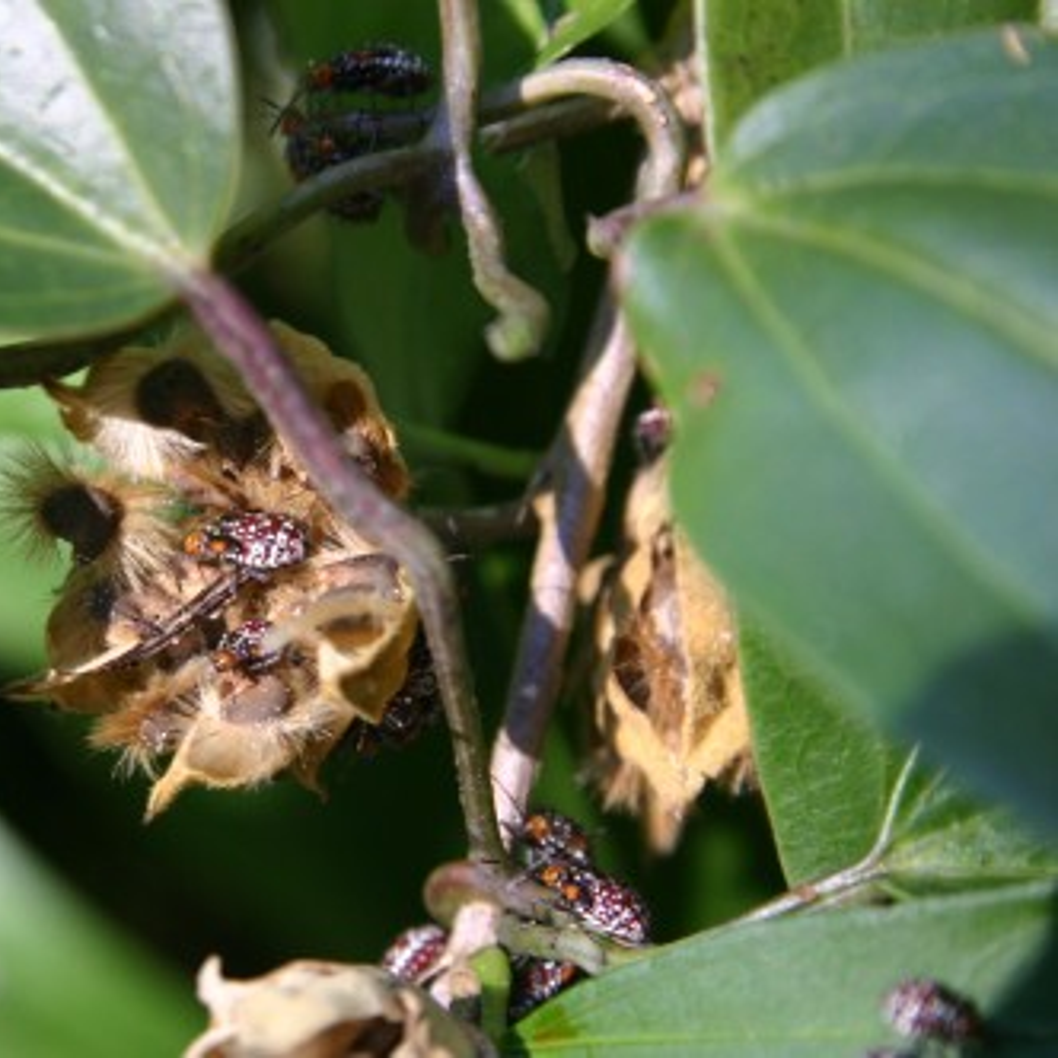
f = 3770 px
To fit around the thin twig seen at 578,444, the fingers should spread 3 mm.
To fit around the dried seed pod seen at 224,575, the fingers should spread 28 mm.
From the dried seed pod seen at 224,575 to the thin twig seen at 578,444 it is 35 mm.
